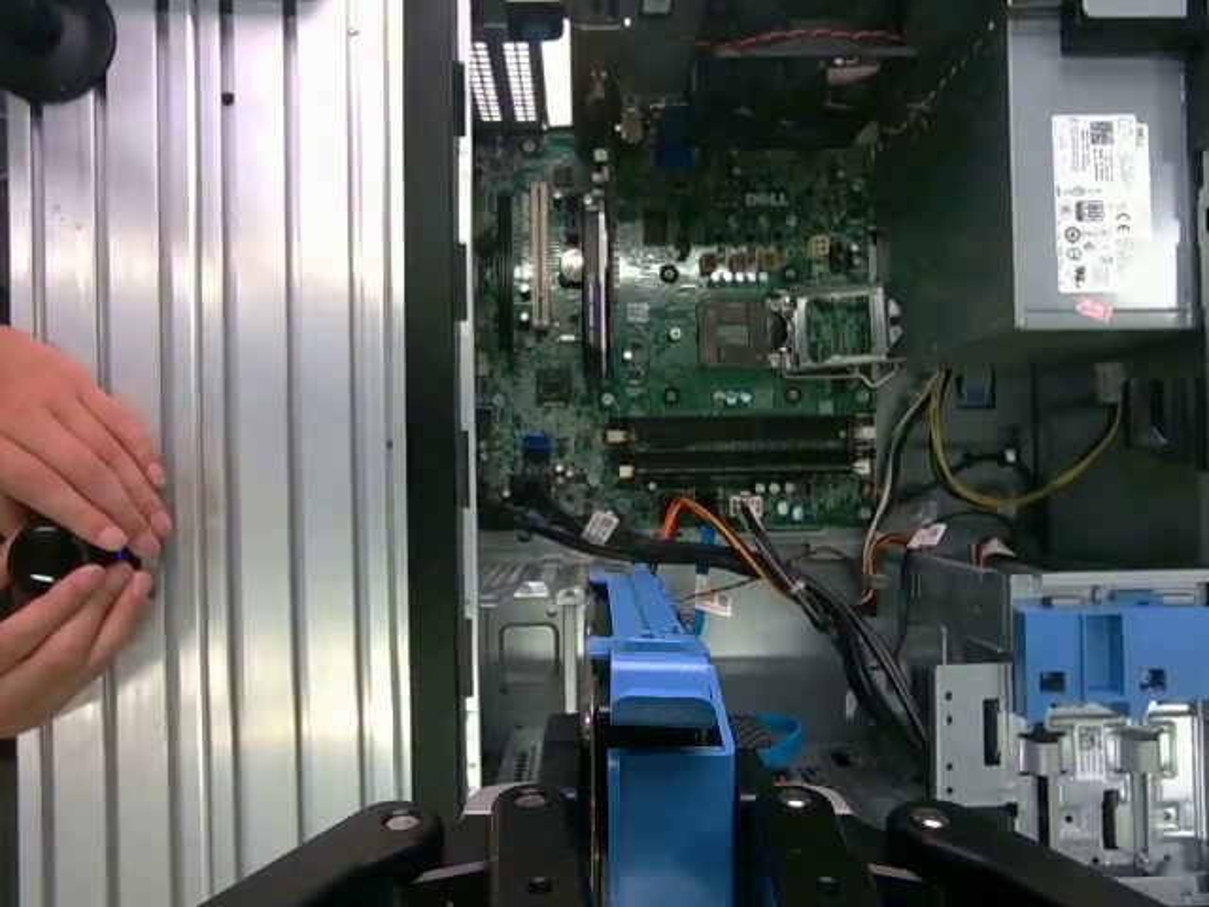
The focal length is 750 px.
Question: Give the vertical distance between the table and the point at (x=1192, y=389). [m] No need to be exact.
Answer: roughly 0.16 m

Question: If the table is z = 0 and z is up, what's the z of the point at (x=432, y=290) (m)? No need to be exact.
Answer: roughly 0.17 m

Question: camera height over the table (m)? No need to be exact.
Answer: roughly 0.47 m

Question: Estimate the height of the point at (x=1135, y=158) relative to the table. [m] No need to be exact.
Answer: roughly 0.15 m

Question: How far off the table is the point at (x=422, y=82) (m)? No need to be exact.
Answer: roughly 0.17 m

